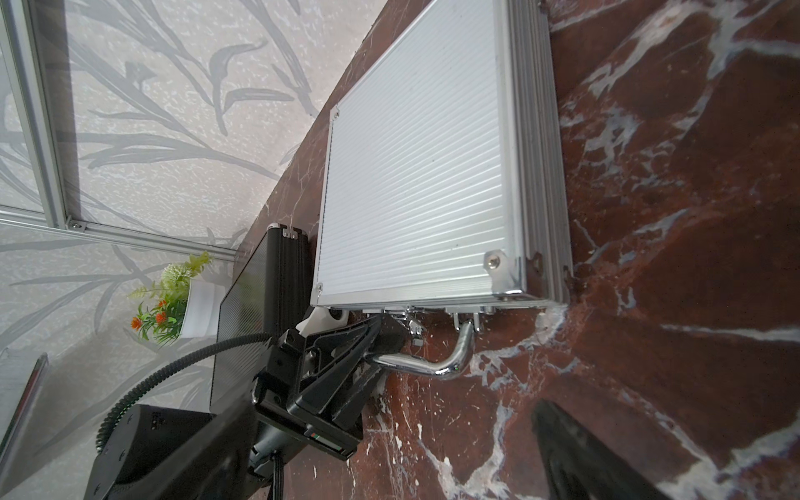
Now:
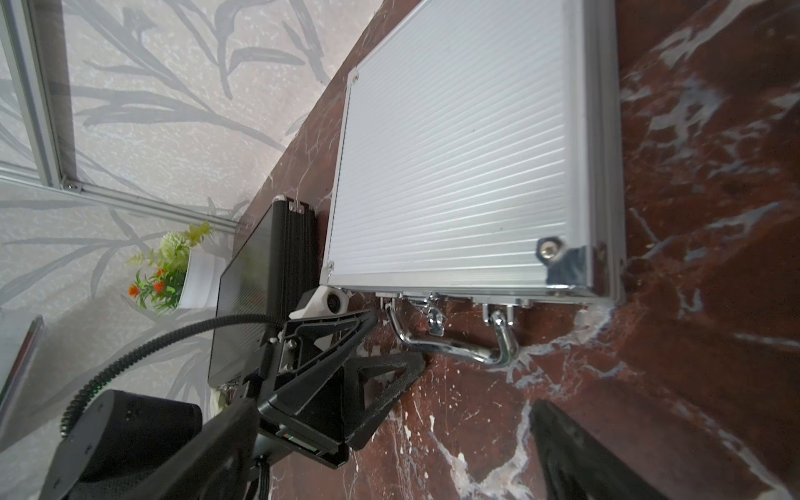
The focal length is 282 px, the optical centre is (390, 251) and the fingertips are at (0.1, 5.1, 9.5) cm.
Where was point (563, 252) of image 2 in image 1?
[504, 263]
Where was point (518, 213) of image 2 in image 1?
[470, 231]
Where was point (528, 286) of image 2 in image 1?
[479, 294]
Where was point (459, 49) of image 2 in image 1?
[419, 91]
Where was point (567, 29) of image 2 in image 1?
[499, 74]
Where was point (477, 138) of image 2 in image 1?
[436, 167]
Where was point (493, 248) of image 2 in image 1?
[452, 262]
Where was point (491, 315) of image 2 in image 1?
[462, 324]
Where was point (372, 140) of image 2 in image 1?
[351, 170]
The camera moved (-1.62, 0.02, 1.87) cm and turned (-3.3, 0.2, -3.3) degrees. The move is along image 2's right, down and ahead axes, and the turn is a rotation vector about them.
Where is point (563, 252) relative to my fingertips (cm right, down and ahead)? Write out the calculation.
Same point in image 1: (504, 263)
Lens distortion: small
With the camera's turn undone = (504, 263) rotated by (3.3, -0.2, 3.3) degrees = (502, 253)
Parallax in x = 502 - 563 = -61 px
Pixels from centre = 502 - 390 = 112 px
Depth = (focal length * move right - pixels from centre * move ahead) / parallax = (282 * (-1.62) - 112 * 1.87) / (-61) = (-456.84 - 209.44) / (-61) = -666.28 / (-61) = 10.9 cm
Right of the camera = (x - centre x) * depth / focal length = (563 - 390) * 10.9 / 282 = 6.7 cm
Down from the camera = (y - centre y) * depth / focal length = (252 - 251) * 10.9 / 282 = 0.0 cm
Offset = (right, down, depth) - fingertips = (6.7, 0.0, 10.9) - (0.1, 5.1, 9.5) = (6.6, -5.1, 1.4) cm
Between the fingers? no
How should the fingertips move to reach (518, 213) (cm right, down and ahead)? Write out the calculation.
Same point in image 1: (470, 231)
Lens distortion: small
With the camera's turn undone = (470, 231) rotated by (3.3, -0.2, 3.3) degrees = (471, 219)
Parallax in x = 471 - 518 = -47 px
Pixels from centre = 471 - 390 = 81 px
Depth = (focal length * move right - pixels from centre * move ahead) / parallax = (282 * (-1.62) - 81 * 1.87) / (-47) = (-456.84 - 151.47) / (-47) = -608.31 / (-47) = 12.9 cm
Right of the camera = (x - centre x) * depth / focal length = (518 - 390) * 12.9 / 282 = 5.9 cm
Down from the camera = (y - centre y) * depth / focal length = (213 - 251) * 12.9 / 282 = -1.7 cm
Offset = (right, down, depth) - fingertips = (5.9, -1.7, 12.9) - (0.1, 5.1, 9.5) = (5.8, -6.8, 3.4) cm
Between the fingers? no
